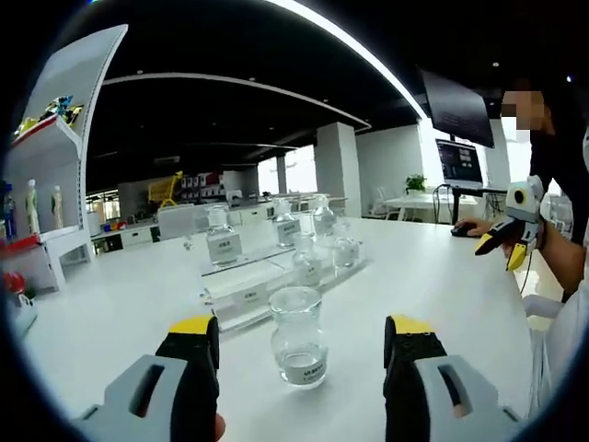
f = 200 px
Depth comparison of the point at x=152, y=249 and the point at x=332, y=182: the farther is the point at x=332, y=182.
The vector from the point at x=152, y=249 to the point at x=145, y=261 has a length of 20.0 centimeters.
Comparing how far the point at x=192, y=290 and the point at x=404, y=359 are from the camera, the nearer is the point at x=404, y=359.
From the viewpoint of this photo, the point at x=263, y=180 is 572.2 centimeters away.
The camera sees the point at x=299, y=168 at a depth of 542.0 centimeters.
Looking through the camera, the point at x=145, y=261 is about 49.8 centimeters away.
